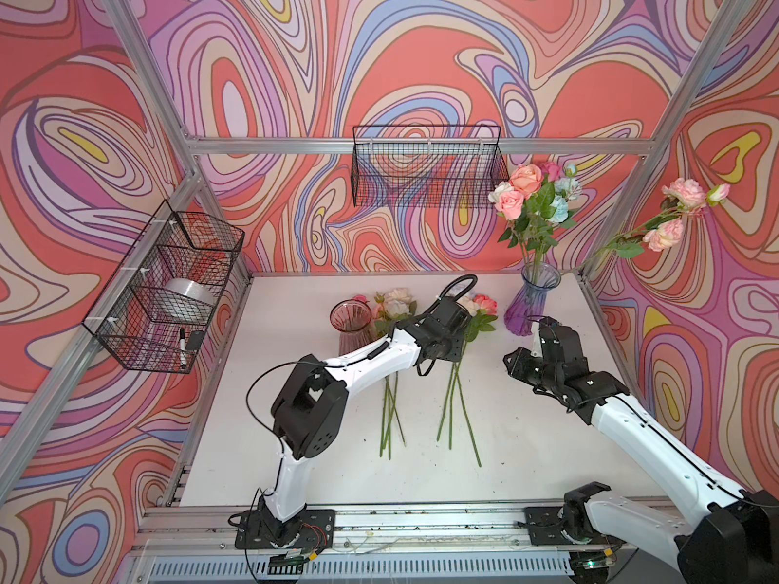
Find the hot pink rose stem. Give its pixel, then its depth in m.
(552, 171), 0.885 m
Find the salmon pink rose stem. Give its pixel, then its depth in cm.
(526, 179), 77.9 cm
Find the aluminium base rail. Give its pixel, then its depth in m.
(482, 542), 0.738 m
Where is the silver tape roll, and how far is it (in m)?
(182, 291), 0.747 m
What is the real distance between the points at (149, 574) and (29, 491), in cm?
30.4
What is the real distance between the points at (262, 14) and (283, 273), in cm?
73.3
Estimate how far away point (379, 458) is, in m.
0.85
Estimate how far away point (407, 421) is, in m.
0.90
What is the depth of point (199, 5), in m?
0.71
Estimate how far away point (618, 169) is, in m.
0.99
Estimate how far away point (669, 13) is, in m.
0.74
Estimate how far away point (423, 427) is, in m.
0.90
